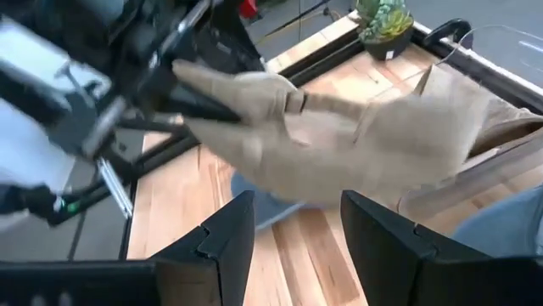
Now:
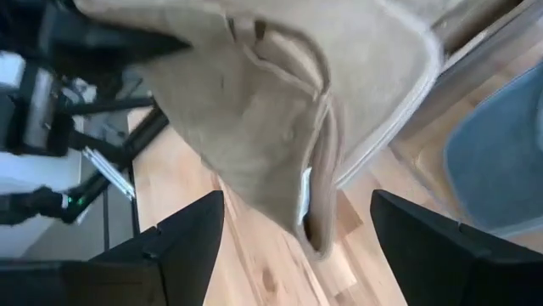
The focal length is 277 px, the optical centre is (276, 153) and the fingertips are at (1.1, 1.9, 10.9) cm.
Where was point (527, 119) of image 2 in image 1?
[528, 232]
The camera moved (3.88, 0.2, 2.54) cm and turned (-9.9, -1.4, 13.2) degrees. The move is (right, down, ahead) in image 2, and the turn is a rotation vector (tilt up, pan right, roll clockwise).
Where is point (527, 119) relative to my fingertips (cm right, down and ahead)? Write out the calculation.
In image 1: (528, 232)
Lens distortion: small
Without the rotation = (528, 232) rotated by (9.9, 1.4, -13.2) degrees = (543, 124)
Disparity in x = 543 - 527 = 16 px
Pixels from centre = 543 - 276 = 267 px
Depth = (focal length × move right - pixels from centre × move ahead) / disparity = (277 × 3.88 - 267 × 2.54) / 16 = (1074.76 - 678.18) / 16 = 396.58 / 16 = 24.8 cm
Right of the camera ≈ 22.7 cm
Down from the camera ≈ -3.1 cm
From the fingertips = (right, down, depth) - fingertips = (22.7, -3.1, 24.8) - (1.1, 1.9, 10.9) = (21.6, -5.0, 13.9) cm
Between the fingers? no
